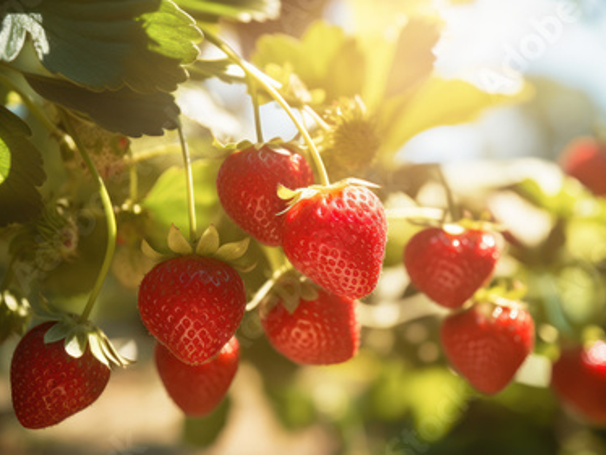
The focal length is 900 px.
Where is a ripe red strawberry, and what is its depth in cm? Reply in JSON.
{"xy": [337, 237], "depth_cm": 26.1}
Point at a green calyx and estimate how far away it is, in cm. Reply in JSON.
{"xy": [203, 248], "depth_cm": 27.7}
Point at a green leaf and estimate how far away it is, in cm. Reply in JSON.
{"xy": [114, 106], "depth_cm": 26.4}
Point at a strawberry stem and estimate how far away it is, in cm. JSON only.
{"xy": [107, 219], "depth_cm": 26.7}
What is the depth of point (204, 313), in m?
0.268
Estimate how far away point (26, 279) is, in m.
0.300
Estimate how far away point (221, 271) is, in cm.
27.4
